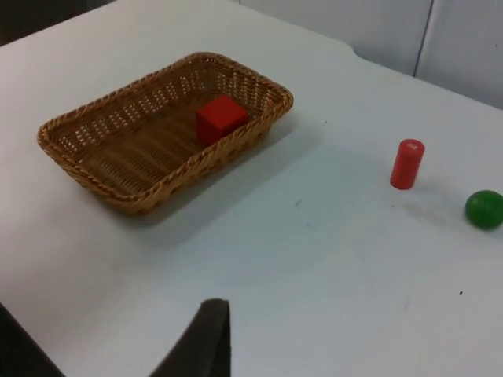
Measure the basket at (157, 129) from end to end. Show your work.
True span: about 29.9 cm
Endpoints: (73, 178), (277, 83)
Span in the image = sqrt((277 - 73)^2 + (178 - 83)^2) = 225 px
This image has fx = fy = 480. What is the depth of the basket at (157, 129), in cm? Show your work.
Distance = focal length * true span / span in the image = 480 * 29.9 / 225 = 63.8 cm
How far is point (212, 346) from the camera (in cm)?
9.0
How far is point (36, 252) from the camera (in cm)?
53.5
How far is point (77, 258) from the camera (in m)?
0.529
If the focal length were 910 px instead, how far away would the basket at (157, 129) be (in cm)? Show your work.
Distance = focal length * true span / span in the image = 910 * 29.9 / 225 = 120.9 cm
